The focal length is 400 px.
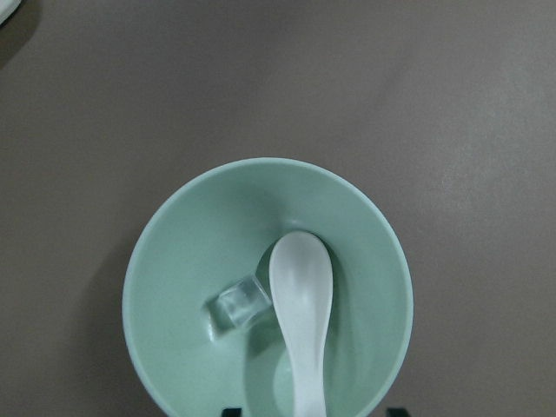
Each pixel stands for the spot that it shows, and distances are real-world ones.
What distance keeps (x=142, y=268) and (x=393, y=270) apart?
0.391 feet

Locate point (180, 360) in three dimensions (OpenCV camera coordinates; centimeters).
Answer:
(-5.0, 7.8, 20.4)

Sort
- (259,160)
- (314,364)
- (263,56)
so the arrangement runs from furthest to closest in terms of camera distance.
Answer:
(263,56) → (314,364) → (259,160)

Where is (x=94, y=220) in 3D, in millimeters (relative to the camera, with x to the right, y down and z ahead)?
(-110, 8, 239)

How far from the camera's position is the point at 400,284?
191 millimetres

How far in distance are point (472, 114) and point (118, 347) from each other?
0.267 m

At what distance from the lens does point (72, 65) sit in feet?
0.838

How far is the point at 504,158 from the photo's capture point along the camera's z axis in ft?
0.877

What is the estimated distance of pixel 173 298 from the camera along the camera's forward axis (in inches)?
8.40

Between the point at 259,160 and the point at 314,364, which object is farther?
the point at 314,364

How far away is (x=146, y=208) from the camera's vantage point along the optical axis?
243mm

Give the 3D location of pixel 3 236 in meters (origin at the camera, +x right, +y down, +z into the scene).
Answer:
(-0.161, 0.017, 0.233)

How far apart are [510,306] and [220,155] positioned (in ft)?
0.670

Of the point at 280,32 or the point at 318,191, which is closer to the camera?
the point at 318,191

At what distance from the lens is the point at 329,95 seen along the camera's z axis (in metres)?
0.266

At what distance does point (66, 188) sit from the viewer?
0.791 feet

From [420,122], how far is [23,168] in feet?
0.825

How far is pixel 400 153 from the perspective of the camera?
0.860 feet

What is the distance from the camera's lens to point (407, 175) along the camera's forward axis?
0.852 ft

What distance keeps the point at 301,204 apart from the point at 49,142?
16.0cm

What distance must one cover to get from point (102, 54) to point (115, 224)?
11.2 centimetres

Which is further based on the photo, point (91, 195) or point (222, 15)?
point (222, 15)

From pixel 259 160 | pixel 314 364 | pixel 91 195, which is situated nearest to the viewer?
pixel 259 160
